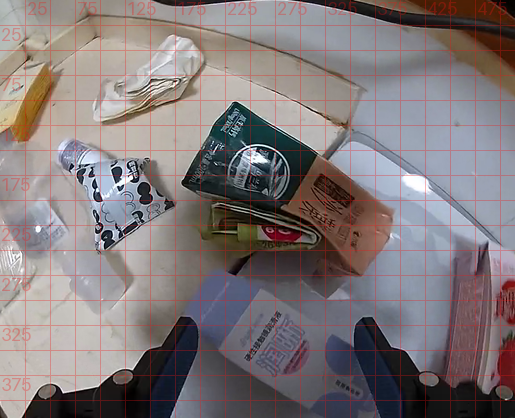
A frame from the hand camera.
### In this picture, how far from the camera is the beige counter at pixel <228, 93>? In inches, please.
9 inches

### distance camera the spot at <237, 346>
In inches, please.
4 inches

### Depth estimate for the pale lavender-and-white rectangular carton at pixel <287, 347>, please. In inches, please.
4 inches

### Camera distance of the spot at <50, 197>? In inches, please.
7 inches

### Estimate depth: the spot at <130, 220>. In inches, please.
6 inches

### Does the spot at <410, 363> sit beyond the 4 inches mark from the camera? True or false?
False

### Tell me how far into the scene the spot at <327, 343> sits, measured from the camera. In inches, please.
4 inches

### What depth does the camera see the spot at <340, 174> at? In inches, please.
5 inches

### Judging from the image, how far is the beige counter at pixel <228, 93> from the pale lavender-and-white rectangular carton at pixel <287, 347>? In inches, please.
8 inches

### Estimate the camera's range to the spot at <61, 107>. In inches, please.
9 inches

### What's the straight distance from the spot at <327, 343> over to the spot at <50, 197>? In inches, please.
9 inches

